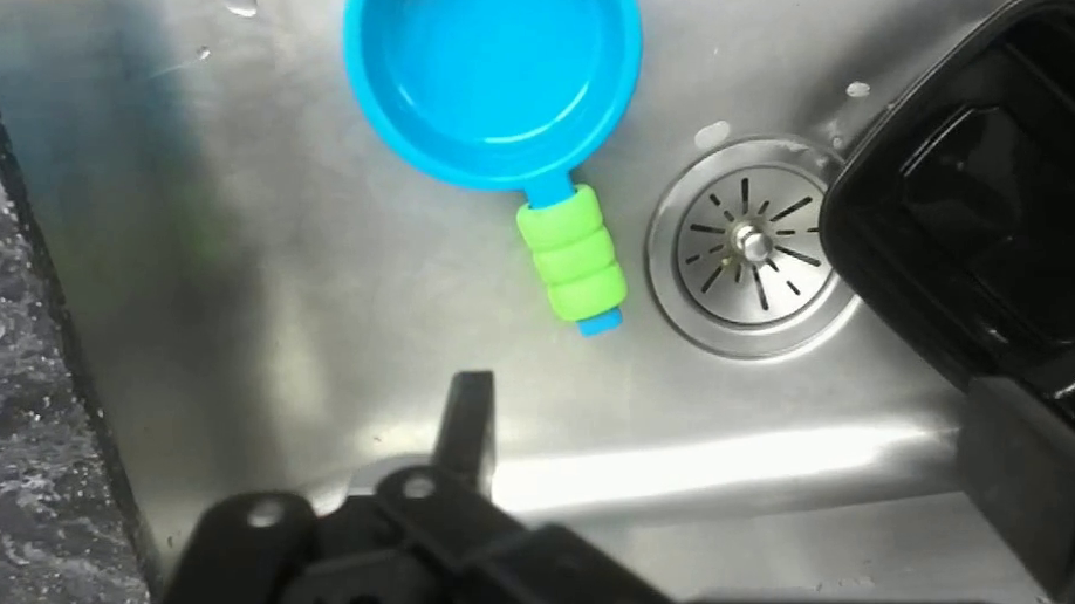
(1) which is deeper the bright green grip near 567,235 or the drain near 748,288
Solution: The drain
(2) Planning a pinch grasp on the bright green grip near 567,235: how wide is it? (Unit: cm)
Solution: 3.5 cm
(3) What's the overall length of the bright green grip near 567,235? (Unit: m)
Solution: 0.052 m
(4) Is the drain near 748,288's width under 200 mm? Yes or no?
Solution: Yes
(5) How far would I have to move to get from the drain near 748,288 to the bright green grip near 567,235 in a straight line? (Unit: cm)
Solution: 10.9 cm
